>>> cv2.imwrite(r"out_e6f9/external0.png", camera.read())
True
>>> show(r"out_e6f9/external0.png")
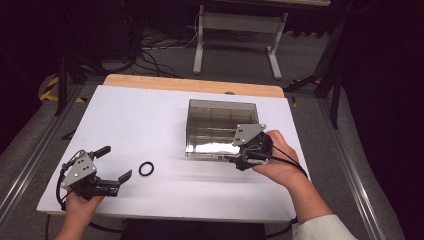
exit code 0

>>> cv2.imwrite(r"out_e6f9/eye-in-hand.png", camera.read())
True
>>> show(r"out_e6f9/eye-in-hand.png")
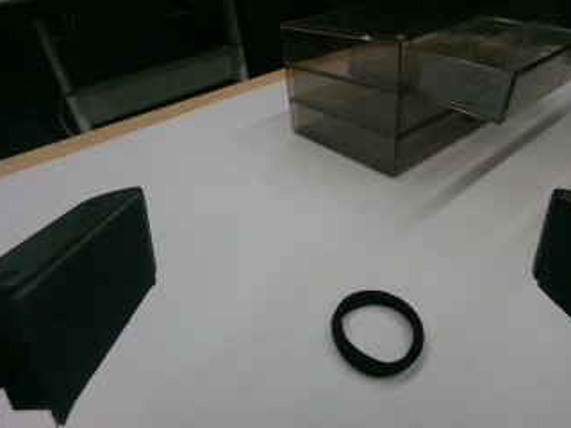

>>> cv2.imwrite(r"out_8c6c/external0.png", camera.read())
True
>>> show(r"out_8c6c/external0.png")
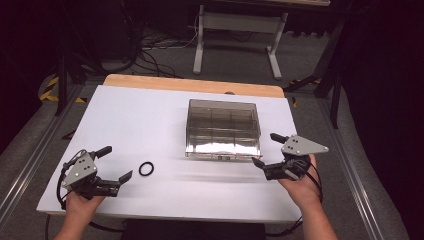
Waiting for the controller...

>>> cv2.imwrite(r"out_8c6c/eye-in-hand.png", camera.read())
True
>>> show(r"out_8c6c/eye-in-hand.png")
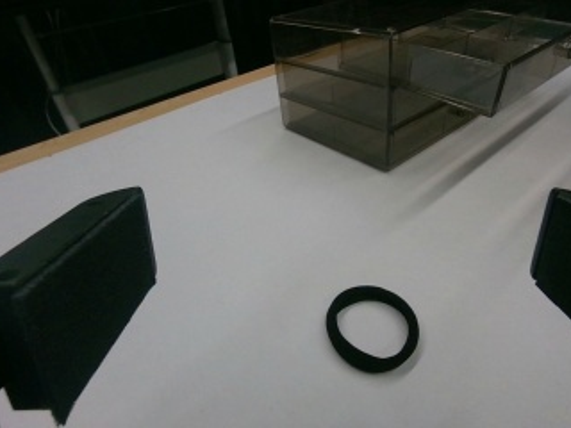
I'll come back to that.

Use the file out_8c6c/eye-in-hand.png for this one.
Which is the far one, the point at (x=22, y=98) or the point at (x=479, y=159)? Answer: point at (x=22, y=98)
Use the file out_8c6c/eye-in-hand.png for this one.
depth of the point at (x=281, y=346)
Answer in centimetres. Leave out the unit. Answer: 19.4
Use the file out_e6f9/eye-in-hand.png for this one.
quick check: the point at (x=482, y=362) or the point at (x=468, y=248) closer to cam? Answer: point at (x=482, y=362)
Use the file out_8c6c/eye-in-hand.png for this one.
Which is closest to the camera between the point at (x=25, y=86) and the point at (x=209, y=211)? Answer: point at (x=209, y=211)
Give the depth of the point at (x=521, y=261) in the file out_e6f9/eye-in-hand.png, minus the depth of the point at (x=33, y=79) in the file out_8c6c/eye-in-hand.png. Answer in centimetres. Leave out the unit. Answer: -129.6
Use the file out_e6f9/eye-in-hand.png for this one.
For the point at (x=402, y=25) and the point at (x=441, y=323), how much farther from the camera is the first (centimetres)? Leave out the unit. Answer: 20.3
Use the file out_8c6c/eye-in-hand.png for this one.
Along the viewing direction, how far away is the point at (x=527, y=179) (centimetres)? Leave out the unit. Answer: 27.8
